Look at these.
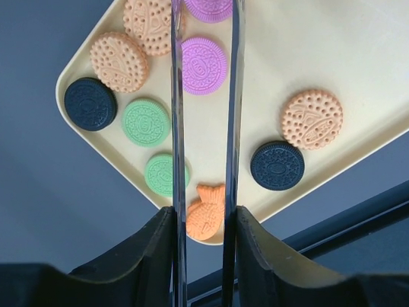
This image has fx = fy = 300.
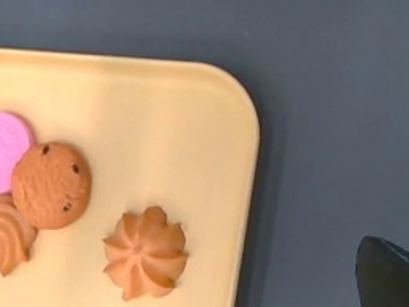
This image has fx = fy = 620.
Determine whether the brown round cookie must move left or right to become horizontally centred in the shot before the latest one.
left
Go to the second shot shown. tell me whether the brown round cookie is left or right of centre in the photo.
left
